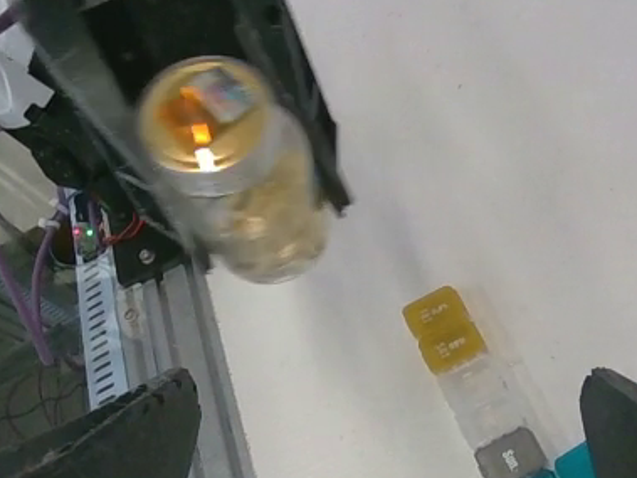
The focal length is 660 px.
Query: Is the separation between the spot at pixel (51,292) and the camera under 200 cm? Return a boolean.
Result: true
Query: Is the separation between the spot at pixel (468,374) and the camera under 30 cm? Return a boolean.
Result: false
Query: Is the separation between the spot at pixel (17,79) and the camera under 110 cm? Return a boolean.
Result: true
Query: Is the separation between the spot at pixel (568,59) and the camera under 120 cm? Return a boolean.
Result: true
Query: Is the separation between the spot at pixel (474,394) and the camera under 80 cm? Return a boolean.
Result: true
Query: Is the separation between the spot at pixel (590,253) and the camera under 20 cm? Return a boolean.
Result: false
